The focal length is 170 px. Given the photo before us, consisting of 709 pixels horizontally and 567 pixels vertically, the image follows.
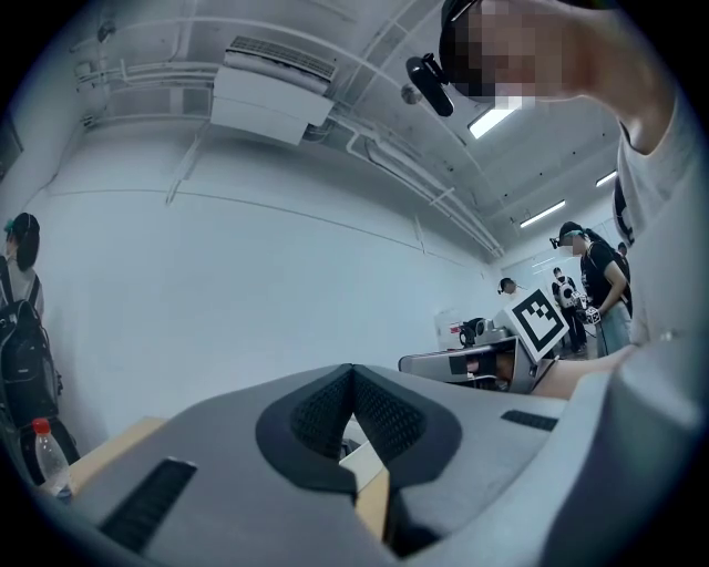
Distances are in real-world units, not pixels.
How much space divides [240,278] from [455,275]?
293.8cm

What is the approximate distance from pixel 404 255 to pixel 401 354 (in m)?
1.120

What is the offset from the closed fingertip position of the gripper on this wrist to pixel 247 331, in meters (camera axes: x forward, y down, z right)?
(0.747, 0.233, -0.619)

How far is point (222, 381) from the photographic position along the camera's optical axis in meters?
0.686

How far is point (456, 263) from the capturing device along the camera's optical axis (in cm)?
278.0

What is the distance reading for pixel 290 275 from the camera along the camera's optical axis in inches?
43.91

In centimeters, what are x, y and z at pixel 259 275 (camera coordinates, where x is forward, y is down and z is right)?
(100.0, -4.7, -60.3)

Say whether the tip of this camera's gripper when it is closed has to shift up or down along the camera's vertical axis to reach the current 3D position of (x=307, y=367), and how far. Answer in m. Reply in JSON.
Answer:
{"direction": "down", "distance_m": 0.479}

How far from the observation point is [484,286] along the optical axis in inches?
133.89

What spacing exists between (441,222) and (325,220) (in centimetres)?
269.0

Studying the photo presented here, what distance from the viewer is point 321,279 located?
1.232m

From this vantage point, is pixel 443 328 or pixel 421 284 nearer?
pixel 443 328

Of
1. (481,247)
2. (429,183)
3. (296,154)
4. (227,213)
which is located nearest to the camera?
(227,213)

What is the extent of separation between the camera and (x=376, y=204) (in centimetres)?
197.8

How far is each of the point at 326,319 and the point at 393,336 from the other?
65.2 centimetres

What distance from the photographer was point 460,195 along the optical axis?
2839 millimetres

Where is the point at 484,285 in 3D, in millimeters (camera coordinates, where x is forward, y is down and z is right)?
(3429, 67, 3168)

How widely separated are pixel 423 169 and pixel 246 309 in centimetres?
220.0

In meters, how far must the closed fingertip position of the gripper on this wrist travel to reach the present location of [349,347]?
1.138

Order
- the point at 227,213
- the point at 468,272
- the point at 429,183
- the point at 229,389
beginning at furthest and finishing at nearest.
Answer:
the point at 468,272 > the point at 429,183 > the point at 227,213 > the point at 229,389

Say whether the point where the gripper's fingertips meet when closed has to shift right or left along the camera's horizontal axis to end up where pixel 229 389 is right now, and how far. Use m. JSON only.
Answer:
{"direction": "left", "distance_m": 0.674}

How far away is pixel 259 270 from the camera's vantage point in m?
1.009

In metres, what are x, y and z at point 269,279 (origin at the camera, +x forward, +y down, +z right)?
(1.027, -0.018, -0.545)

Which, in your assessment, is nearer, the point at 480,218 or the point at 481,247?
the point at 480,218

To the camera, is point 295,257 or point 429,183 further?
point 429,183

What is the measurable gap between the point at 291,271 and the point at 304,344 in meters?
0.501

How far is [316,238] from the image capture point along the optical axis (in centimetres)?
132.5
